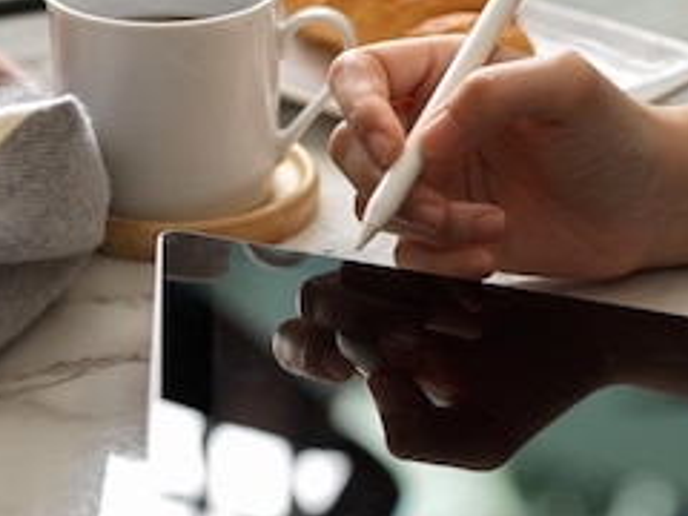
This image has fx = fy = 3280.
What size is the wooden coaster at pixel (242, 225) along its longest edge, in inches? 3.3 inches
What's the camera's distance to the wooden coaster at pixel (242, 225), in inches? 47.8 inches
Tell me the distance from the viewpoint to the white stylus pen at pixel (468, 58). I need it in inches. 46.4 inches
